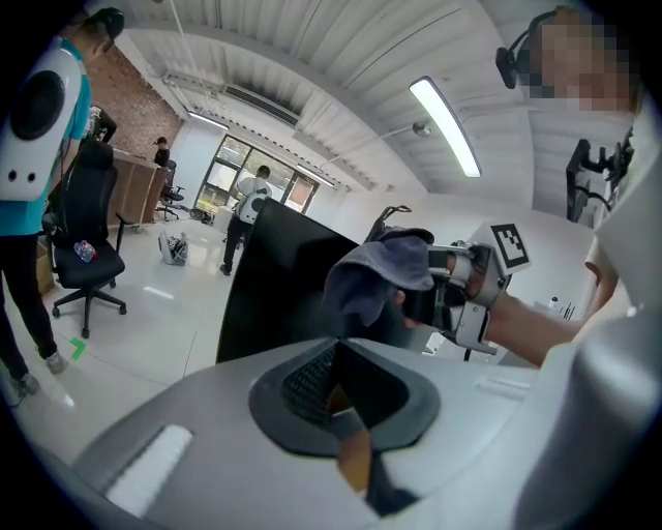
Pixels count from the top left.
Prompt: 10 m: is the surface at [317, 181] farther than that from the camera? Write 1 for yes and 0 for no.
Response: 0

Prompt: Give me the depth of the surface at [417, 209]. (in meters) Roughly is fine. Digits only.
Response: 2.7

Prompt: Find the depth of the surface at [214, 346]. (in meters) Roughly is fine. Digits only.
Response: 1.0

Prompt: How far apart, point to point, are the surface at [296, 143] and the surface at [246, 319]? (in meters) Roughly is fine. Digits only.
Response: 4.7

Prompt: So how far away from us is the surface at [387, 187] in this picture? (in meters) Roughly is fine. Digits only.
Response: 3.6

Prompt: How far does the camera sit from the surface at [296, 143]? (in meters) Roughly is fine. Digits only.
Response: 3.4

